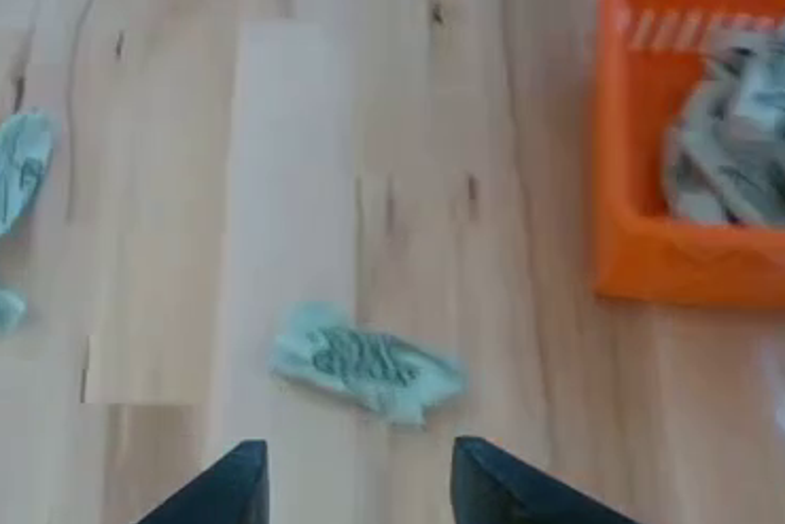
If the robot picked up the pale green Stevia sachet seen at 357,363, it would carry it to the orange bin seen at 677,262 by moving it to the right in the frame.
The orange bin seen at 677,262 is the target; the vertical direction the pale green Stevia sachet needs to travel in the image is up.
